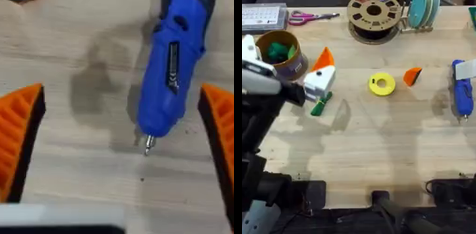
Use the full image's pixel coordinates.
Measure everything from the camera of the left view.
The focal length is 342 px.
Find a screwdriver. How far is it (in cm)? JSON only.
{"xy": [181, 38], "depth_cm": 32.7}
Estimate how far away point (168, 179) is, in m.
0.383
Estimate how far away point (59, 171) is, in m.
0.381
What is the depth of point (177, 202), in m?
0.385
